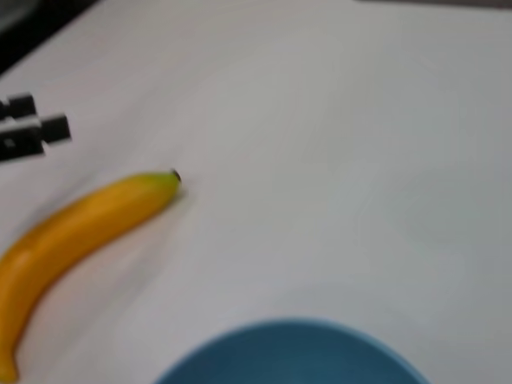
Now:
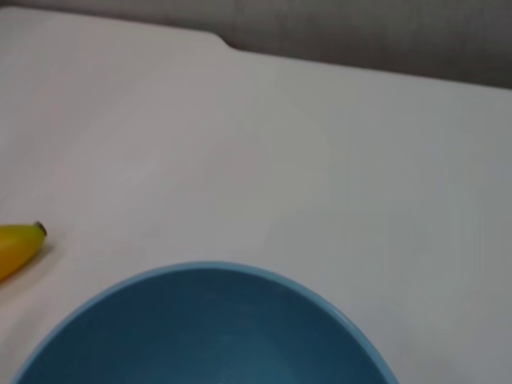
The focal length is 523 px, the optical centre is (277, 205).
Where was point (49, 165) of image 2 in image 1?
[178, 119]
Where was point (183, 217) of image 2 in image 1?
[303, 164]
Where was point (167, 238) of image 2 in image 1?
[289, 185]
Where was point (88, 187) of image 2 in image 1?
[214, 138]
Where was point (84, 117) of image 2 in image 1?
[207, 72]
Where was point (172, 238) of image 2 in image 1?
[294, 185]
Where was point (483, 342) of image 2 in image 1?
out of view
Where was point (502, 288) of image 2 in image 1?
out of view
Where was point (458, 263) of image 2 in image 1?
out of view
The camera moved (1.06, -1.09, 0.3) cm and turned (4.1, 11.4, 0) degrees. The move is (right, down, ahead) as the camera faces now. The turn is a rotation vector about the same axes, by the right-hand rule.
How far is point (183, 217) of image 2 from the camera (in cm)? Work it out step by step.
In image 1: (303, 164)
Lens distortion: small
Without the rotation = (303, 164) rotated by (-4.1, -11.4, 0) degrees = (198, 201)
Disparity in y = 201 - 217 = -16 px
Pixels from centre = 201 - 205 = -4 px
Depth = (focal length × move down - pixels from centre × move ahead) / disparity = (523 × (-1.09) - (-4) × 0.3) / (-16) = (-570.07 - (-1.2)) / (-16) = -568.87 / (-16) = 35.6 cm
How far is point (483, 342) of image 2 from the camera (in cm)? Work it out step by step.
In image 1: out of view, so can't triangulate
Estimated depth ≈ 27.3 cm
